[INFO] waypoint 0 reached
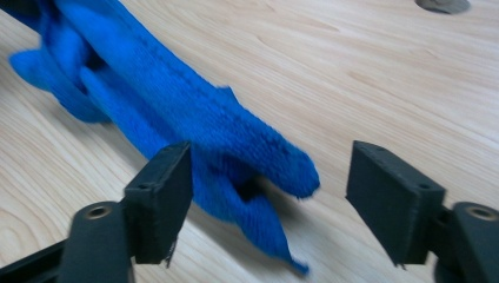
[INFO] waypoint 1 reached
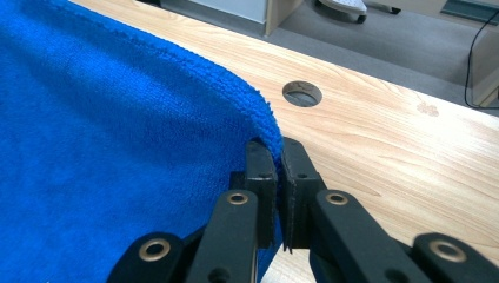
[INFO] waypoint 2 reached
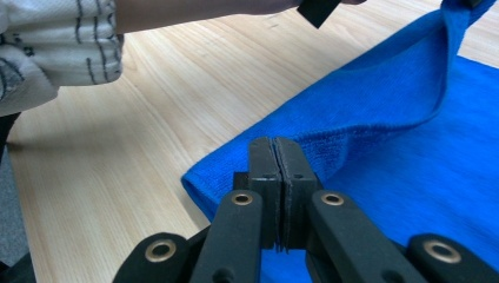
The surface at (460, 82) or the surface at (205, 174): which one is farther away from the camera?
surface at (460, 82)
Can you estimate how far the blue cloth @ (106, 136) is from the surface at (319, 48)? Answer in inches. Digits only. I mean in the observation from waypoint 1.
58.4
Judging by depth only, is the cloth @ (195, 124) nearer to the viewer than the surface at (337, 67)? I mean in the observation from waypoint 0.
Yes.
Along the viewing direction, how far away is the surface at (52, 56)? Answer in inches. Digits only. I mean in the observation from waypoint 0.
6.2
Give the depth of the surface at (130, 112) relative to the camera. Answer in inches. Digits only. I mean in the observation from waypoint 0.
6.0
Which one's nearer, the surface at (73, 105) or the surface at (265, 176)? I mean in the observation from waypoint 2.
surface at (265, 176)
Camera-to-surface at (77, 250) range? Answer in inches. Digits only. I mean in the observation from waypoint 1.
5.6
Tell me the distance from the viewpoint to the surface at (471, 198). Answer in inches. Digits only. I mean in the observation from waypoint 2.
6.7
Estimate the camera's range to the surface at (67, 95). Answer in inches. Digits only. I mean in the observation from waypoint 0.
6.3
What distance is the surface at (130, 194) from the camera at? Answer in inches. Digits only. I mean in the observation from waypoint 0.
2.5
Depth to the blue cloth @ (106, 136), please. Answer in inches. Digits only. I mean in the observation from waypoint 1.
6.4
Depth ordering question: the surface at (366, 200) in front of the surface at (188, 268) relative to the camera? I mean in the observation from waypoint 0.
Yes.
